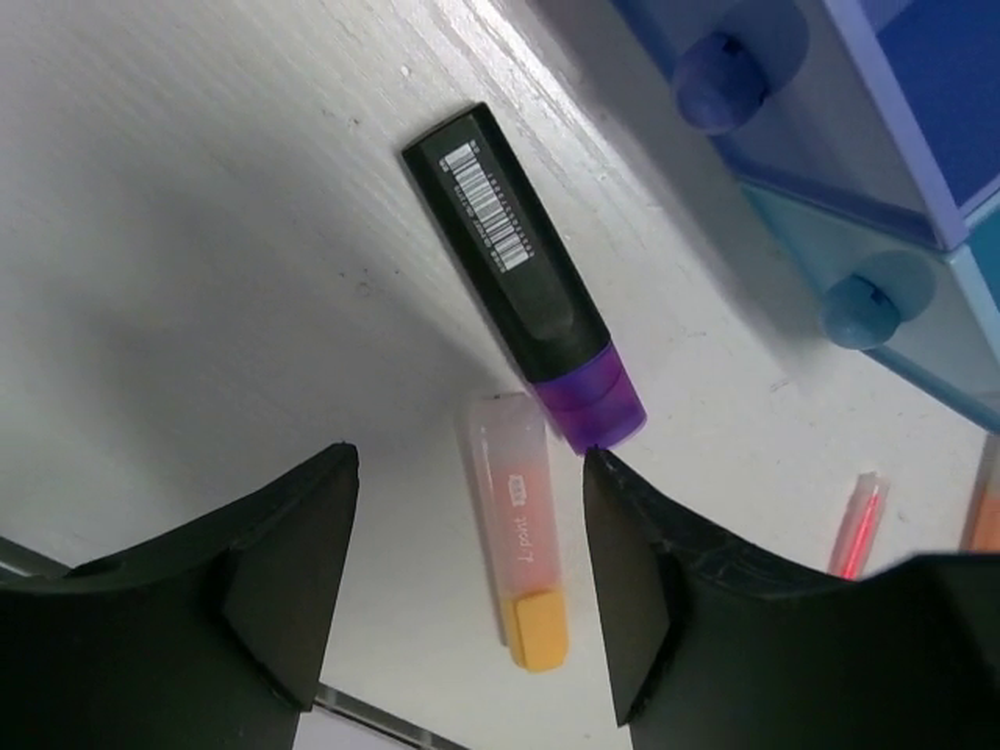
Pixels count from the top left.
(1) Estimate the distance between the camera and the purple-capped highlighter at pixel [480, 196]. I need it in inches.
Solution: It's 5.8 in away.
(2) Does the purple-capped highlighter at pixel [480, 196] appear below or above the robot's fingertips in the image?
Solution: In the image, the purple-capped highlighter at pixel [480, 196] is above the robot's fingertips.
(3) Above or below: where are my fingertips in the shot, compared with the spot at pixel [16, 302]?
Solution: In the shot, the fingertips are below the spot at pixel [16, 302].
